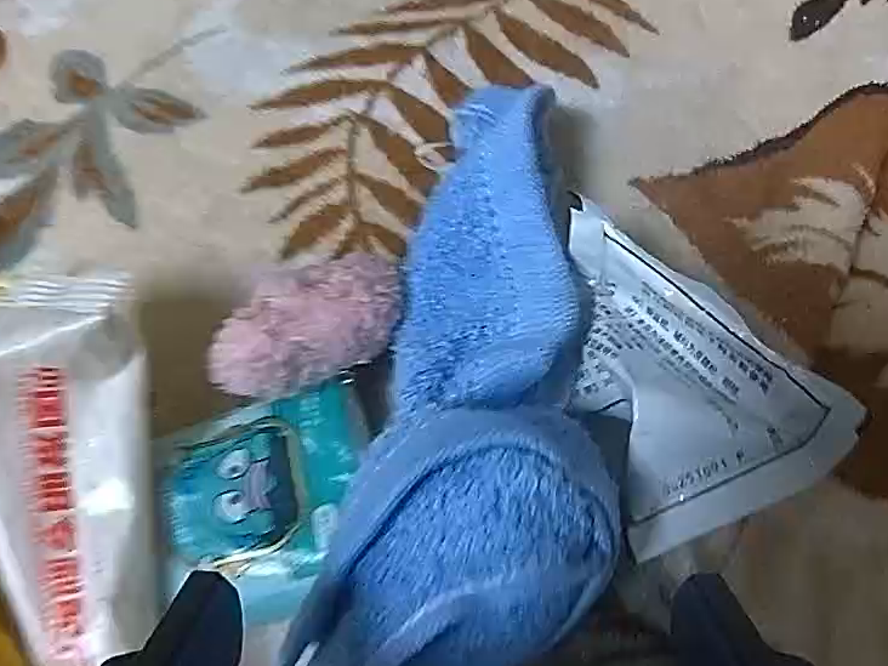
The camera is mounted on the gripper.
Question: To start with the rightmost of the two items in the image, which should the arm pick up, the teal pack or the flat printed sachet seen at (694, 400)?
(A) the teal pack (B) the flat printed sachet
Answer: B

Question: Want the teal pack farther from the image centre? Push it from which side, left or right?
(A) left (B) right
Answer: B

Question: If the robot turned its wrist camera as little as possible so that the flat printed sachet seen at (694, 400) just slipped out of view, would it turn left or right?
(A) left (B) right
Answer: A

